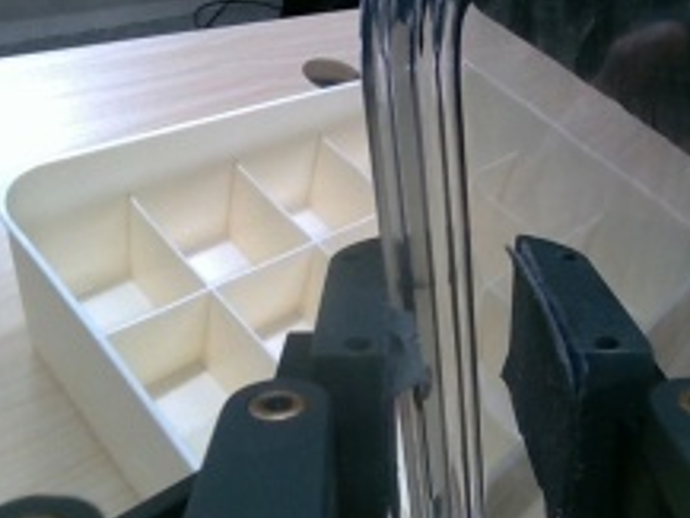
Can you tell how far pixel column 376, row 500 is from the camera? In inches, please. Just the number.
3.2

Can you tell how far pixel column 424, row 513 is from the camera? In inches, please. Just the number.
3.8

Can you tell how far pixel column 675, row 363 is from the camera? In inches, please. Just the number.
9.4

Can you tell how far pixel column 523, row 36 is from the camera? In inches, please. Just the number.
5.8

Can you tell how far pixel column 144, row 144 is from the camera? In inches, please. Just the number.
11.8

